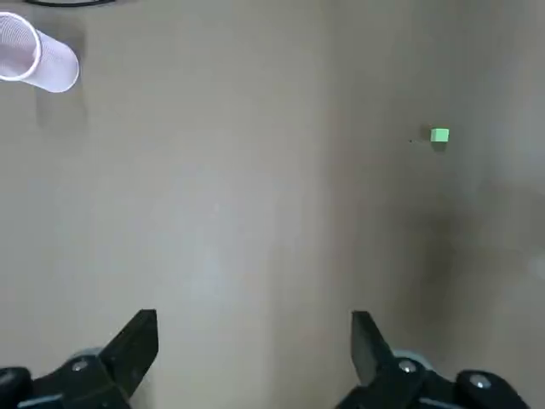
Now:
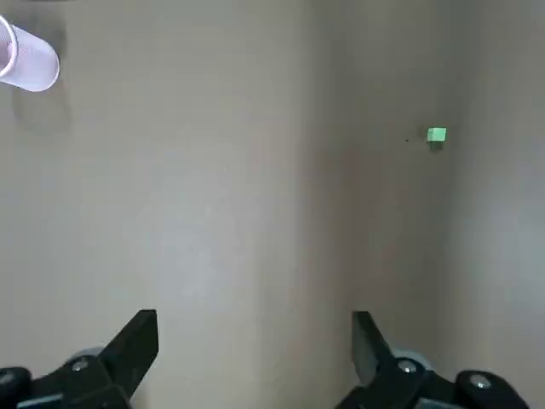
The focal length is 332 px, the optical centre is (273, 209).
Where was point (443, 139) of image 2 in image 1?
[446, 139]
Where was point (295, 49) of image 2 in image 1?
[301, 53]
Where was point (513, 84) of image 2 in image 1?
[517, 86]
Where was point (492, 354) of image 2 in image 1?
[498, 357]
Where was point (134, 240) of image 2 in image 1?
[143, 235]
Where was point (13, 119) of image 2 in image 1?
[34, 119]
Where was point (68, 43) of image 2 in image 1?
[87, 47]
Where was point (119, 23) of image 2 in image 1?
[135, 28]
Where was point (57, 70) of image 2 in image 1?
[77, 72]
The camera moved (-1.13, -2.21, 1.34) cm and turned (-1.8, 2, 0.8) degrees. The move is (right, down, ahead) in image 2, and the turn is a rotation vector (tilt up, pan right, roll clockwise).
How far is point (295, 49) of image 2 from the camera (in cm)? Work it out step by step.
Same point in image 1: (301, 53)
Lens distortion: small
Without the rotation = (301, 53) rotated by (1.8, -2, -0.8) degrees = (287, 40)
Shift in y = 40 - 49 = -9 px, too small to triangulate
Depth by eye ≈ 53.1 cm
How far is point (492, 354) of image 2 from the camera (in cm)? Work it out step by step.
Same point in image 1: (498, 357)
Lens distortion: small
Without the rotation = (498, 357) rotated by (1.8, -2, -0.8) degrees = (481, 339)
Shift in y = 339 - 354 = -15 px
Pixels from centre = 339 - 209 = 130 px
Depth = (focal length * move down - pixels from centre * move ahead) / shift = (332 * (-2.21) - 130 * 1.34) / (-15) = (-733.72 - 174.2) / (-15) = -907.92 / (-15) = 60.5 cm
